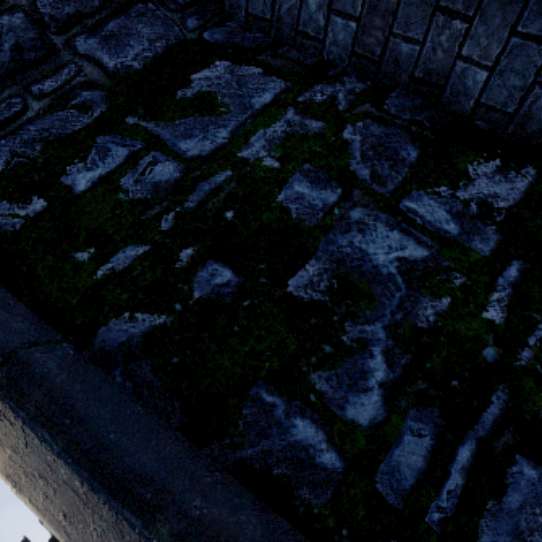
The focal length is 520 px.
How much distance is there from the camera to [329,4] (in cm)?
301

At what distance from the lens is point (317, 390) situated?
1894mm

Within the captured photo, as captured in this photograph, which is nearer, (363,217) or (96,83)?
(363,217)

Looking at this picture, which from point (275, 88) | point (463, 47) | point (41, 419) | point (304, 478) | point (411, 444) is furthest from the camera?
point (275, 88)

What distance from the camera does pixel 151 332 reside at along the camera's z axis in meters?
1.96

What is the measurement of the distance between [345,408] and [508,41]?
1.91 m

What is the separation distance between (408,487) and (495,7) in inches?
84.6

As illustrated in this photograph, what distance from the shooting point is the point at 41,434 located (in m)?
1.44

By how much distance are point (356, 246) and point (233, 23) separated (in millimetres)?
1908

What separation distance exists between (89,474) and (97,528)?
15 cm

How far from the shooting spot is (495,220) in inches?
99.0

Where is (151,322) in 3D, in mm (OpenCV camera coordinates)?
(-479, 207, 1986)

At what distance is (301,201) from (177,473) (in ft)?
4.67

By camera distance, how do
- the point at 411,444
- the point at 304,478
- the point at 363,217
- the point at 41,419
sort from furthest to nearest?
1. the point at 363,217
2. the point at 411,444
3. the point at 304,478
4. the point at 41,419

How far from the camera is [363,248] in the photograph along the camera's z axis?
7.66 feet

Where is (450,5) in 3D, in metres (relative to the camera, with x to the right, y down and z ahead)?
(0.82, -1.25, 2.69)

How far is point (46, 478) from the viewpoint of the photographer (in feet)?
4.69

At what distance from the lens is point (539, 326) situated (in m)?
2.18

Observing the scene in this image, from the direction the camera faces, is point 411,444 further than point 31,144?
No

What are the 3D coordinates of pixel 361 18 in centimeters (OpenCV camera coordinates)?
(46, -134, 296)

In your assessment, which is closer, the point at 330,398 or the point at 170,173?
the point at 330,398

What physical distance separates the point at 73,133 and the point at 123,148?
29 centimetres

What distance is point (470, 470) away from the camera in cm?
179
